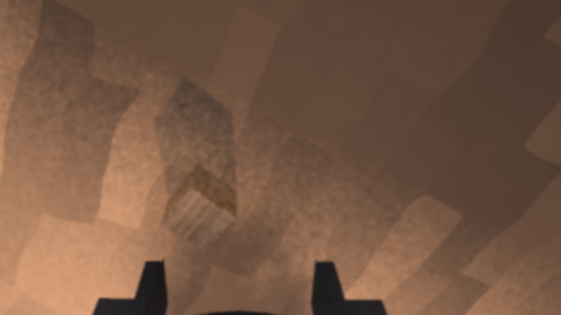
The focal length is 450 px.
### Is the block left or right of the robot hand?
left

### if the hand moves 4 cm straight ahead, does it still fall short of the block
yes

